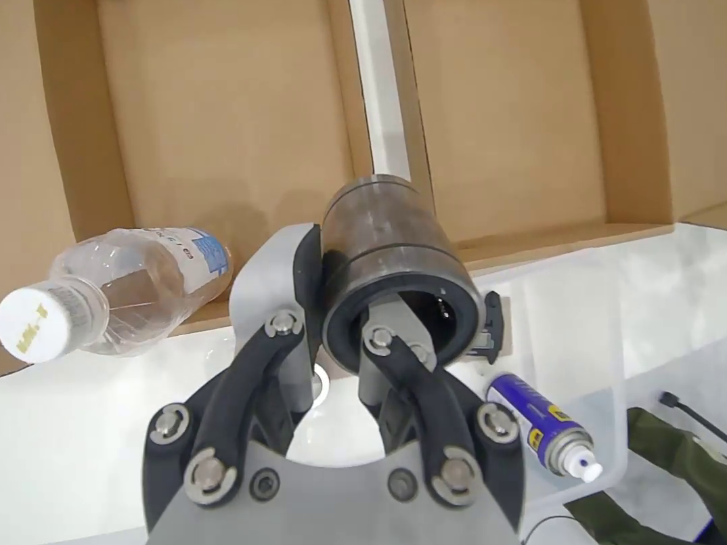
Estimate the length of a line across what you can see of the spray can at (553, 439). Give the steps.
Actual size ≈ 11.0 cm
Opposite edges: (489, 386), (598, 476)
Apparent size = √((598 - 489)² + (476 - 386)²) = 141 px
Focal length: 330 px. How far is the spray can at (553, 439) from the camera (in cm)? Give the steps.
Distance = focal length · actual size / apparent size = 330 · 11.0 / 141 = 25.7 cm
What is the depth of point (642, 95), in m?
0.27
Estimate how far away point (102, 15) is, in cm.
26.4
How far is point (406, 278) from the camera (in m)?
0.11
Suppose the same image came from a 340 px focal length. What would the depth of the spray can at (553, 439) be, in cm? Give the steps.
Distance = focal length · actual size / apparent size = 340 · 11.0 / 141 = 26.5 cm
